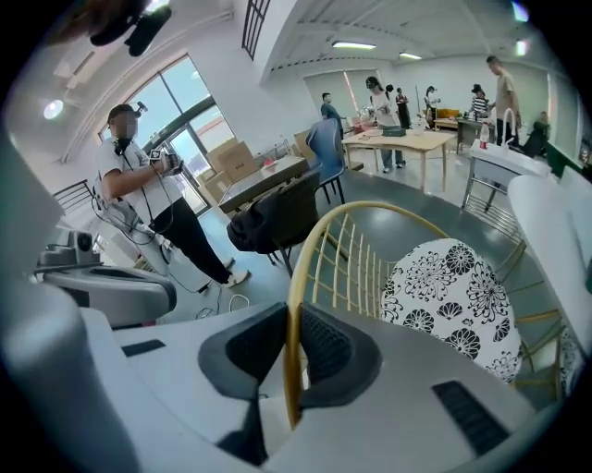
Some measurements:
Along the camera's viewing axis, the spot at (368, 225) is 110 cm out.
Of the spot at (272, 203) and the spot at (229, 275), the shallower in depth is the spot at (272, 203).
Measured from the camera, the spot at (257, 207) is 51 cm away.
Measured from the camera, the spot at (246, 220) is 52 cm away.
